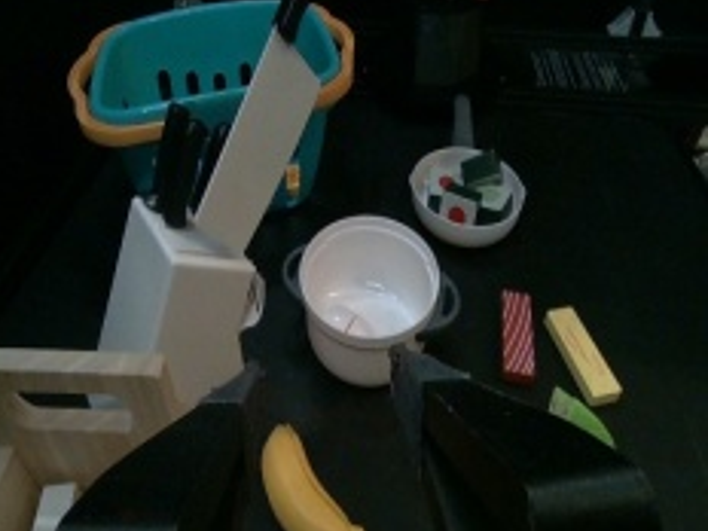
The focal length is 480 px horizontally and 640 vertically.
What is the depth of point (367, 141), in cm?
59.0
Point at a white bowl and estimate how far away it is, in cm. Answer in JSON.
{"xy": [465, 236], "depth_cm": 46.2}
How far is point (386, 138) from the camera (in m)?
0.591
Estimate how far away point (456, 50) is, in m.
0.575
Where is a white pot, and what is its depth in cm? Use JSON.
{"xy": [367, 285], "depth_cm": 43.2}
